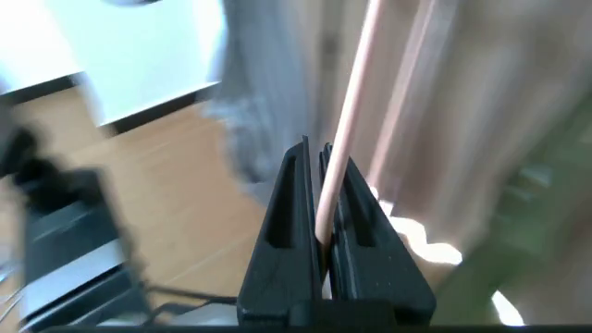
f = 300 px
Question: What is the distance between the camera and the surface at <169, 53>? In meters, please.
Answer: about 1.813 m

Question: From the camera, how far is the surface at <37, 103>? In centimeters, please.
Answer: about 217.4 cm

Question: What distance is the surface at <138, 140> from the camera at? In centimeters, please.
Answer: about 182.0 cm

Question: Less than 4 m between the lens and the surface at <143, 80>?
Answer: yes

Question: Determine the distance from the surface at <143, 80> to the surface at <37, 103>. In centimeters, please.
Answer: about 103.2 cm

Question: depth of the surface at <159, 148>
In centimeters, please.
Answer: about 175.3 cm

